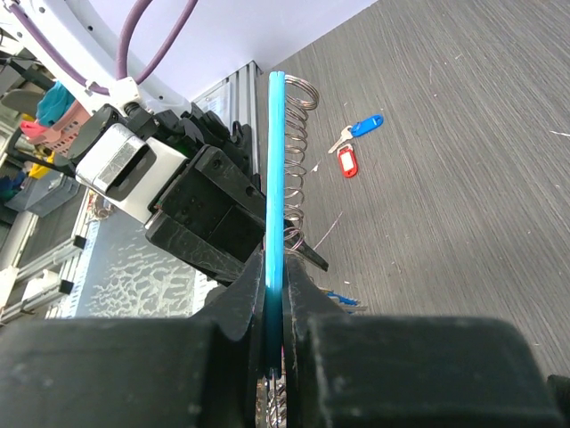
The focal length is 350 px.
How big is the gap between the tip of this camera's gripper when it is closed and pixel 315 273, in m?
0.299

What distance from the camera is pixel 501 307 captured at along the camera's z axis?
31.2cm

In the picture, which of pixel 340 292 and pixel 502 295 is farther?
pixel 340 292

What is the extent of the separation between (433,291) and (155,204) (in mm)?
278

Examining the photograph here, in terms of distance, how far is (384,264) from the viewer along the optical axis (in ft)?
1.294

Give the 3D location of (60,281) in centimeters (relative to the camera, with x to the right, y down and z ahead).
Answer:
(-47.9, 13.8, 75.5)

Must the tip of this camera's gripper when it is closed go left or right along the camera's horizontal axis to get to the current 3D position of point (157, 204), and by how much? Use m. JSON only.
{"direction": "left", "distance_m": 0.079}

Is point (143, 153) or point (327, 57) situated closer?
point (143, 153)

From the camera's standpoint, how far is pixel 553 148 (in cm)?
35.1

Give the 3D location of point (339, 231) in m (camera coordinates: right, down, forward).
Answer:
(0.076, 0.017, 0.449)

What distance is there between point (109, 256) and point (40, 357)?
0.786m

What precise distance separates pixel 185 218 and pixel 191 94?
2.277 ft

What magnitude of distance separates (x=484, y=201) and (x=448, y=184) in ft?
0.146

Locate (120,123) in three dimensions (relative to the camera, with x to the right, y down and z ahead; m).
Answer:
(-0.102, -0.060, 0.222)

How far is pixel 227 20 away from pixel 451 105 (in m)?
0.491

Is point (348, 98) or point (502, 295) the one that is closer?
point (502, 295)

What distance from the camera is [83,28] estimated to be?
0.354 m

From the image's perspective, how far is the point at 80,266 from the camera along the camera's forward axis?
78.9 cm

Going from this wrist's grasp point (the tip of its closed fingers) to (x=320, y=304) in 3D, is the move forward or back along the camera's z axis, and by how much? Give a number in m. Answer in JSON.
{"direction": "back", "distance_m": 0.060}

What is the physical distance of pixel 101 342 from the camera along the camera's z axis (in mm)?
33

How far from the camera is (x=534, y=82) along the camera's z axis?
0.394m

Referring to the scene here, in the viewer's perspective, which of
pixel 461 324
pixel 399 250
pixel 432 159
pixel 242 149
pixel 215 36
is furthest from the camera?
pixel 215 36

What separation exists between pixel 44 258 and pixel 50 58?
70.9 centimetres

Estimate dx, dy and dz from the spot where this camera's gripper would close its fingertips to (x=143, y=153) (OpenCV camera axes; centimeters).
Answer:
(-8.2, -5.7, 6.5)

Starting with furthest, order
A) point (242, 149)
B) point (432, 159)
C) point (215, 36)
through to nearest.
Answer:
point (215, 36) → point (242, 149) → point (432, 159)

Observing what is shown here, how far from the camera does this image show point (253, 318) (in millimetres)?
81

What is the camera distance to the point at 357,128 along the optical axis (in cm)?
50.7
